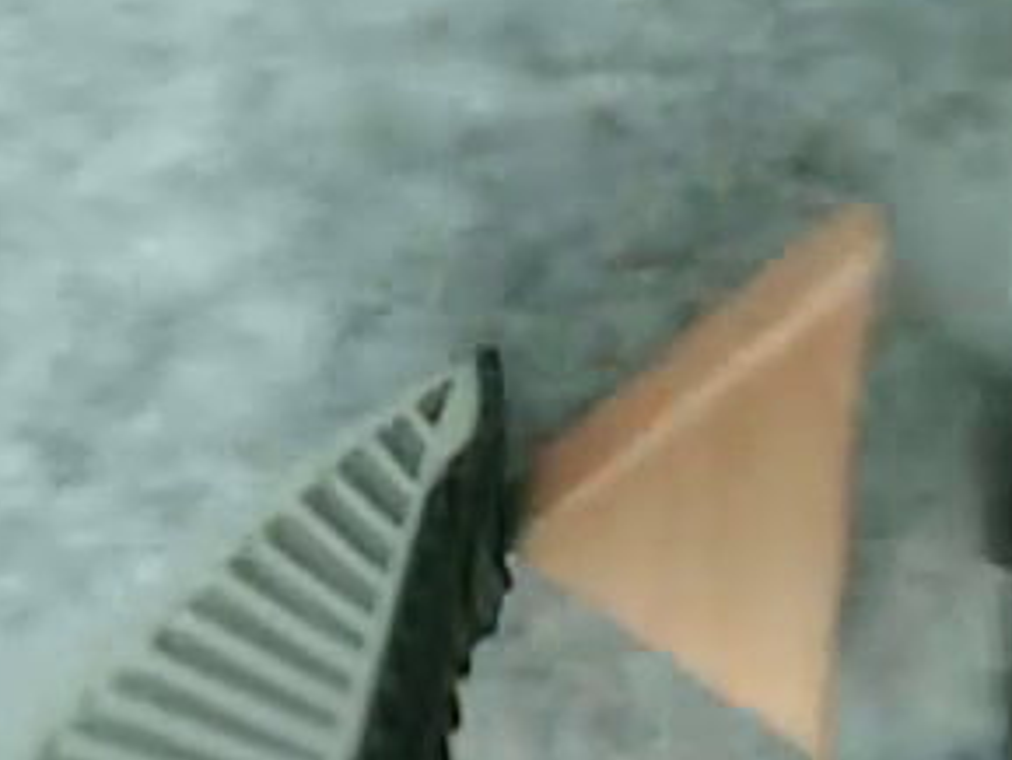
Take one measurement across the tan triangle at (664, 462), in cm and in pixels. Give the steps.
Physical size ≈ 2.2 cm
Endpoints: (548, 450), (847, 482)
Apparent size = √((847 - 548)² + (482 - 450)²) = 301 px
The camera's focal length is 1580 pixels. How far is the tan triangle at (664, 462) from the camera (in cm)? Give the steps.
Distance from the camera = focal length × physical size / apparent size = 1580 × 2.2 / 301 = 11.5 cm
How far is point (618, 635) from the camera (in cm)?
12.6
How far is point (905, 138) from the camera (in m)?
0.104
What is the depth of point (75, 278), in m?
0.108
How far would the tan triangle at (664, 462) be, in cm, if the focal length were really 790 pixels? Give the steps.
Distance from the camera = focal length × physical size / apparent size = 790 × 2.2 / 301 = 5.8 cm
